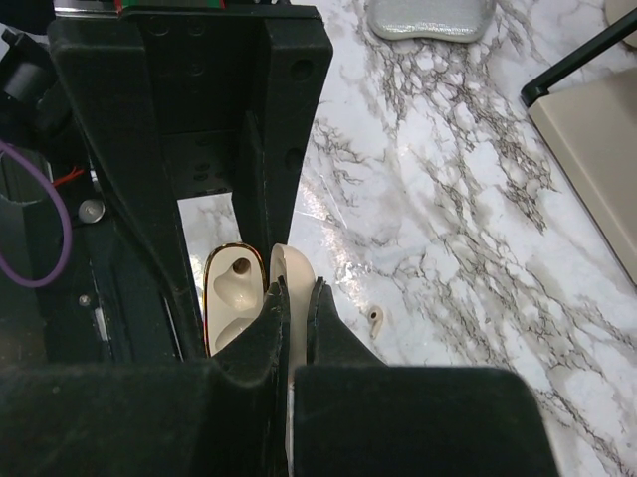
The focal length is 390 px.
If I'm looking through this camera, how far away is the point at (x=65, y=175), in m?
approx. 0.448m

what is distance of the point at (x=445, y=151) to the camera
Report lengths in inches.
approx. 18.1in

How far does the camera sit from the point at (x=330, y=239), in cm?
approx. 43.0cm

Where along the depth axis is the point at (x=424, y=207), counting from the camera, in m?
approx. 0.439m

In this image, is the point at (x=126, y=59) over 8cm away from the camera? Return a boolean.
true

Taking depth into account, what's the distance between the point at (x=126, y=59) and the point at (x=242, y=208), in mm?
approx. 86mm

